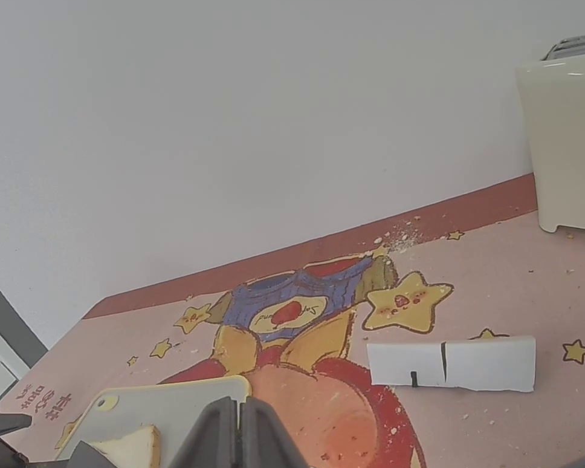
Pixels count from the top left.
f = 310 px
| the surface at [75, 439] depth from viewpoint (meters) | 0.28 |
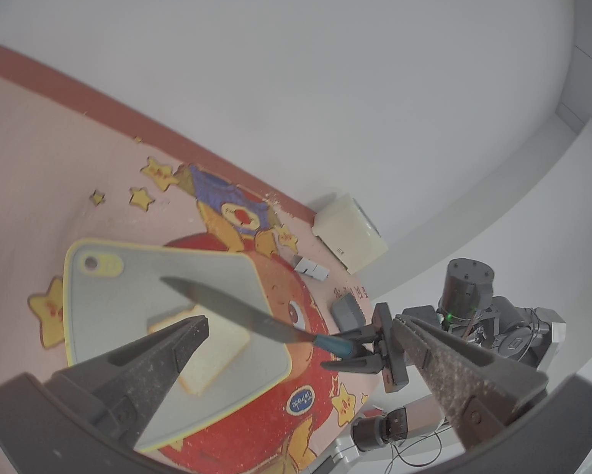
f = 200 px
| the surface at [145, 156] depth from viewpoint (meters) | 0.25 |
